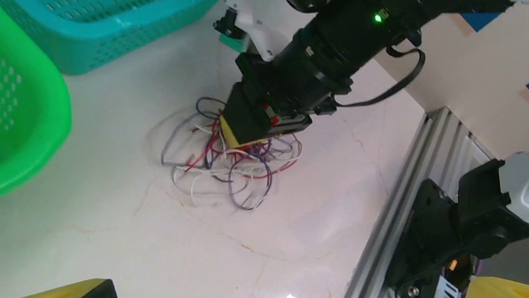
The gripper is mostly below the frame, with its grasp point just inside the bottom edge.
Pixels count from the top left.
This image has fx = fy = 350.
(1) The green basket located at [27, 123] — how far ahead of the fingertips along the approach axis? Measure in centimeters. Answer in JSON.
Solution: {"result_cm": 15.4}
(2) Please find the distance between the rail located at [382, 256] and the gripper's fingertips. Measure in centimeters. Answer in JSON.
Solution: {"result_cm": 36.7}
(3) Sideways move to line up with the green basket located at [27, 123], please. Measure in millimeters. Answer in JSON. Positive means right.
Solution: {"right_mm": -178}
